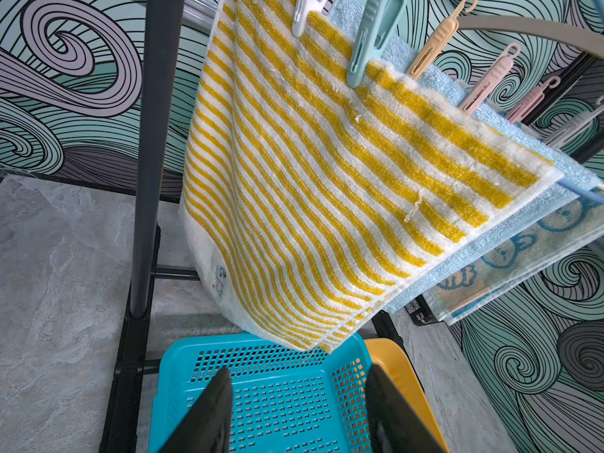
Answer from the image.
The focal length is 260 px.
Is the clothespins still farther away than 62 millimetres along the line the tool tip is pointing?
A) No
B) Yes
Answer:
B
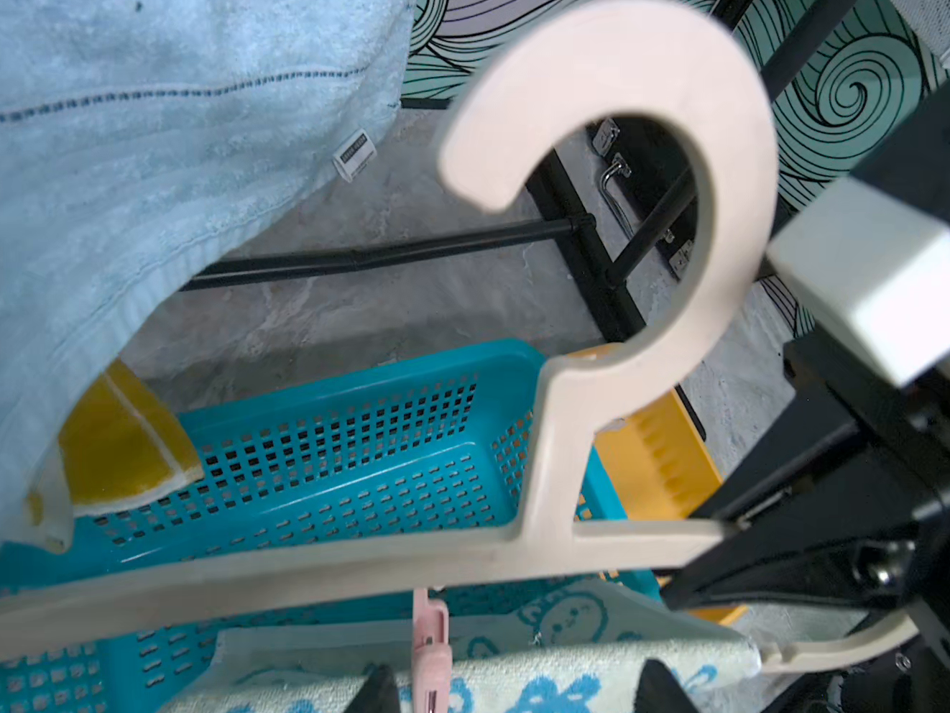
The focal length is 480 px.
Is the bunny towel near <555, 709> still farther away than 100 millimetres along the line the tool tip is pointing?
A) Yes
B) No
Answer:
B
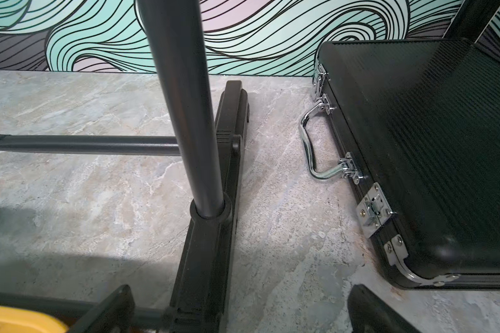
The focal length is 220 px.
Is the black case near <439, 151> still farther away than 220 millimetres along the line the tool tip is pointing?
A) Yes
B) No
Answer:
B
